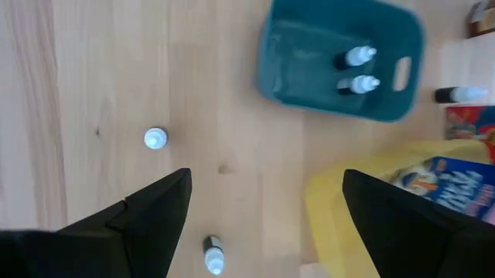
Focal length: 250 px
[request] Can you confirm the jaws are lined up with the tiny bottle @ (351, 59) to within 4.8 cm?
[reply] No
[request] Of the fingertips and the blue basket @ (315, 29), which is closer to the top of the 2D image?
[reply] The blue basket @ (315, 29)
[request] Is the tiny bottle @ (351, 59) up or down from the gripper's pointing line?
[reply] Up
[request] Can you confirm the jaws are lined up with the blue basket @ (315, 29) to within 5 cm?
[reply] No
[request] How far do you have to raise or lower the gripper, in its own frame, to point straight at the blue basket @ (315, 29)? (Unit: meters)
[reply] Up 0.069 m
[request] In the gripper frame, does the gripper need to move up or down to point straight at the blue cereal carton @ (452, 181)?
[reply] Down
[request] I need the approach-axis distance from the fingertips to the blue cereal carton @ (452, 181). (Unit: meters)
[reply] Around 0.100 m
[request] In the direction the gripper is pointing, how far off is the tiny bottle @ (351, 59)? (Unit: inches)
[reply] Around 6.4 in
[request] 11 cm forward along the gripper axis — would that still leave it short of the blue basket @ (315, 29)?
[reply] Yes
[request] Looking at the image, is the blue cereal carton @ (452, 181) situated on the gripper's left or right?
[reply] Right
